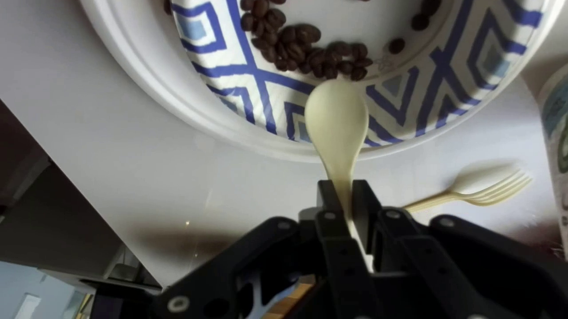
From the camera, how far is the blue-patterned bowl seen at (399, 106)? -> Looks like 17.4 centimetres.
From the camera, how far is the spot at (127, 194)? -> Looks like 42.3 centimetres.
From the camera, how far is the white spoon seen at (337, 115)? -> Looks like 17.2 centimetres.
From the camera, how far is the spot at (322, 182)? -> Looks like 16.5 centimetres.
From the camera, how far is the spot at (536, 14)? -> Looks like 12.0 centimetres.
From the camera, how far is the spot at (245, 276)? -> Looks like 9.5 centimetres.
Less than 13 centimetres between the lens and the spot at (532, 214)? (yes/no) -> no
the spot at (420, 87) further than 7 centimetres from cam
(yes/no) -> yes
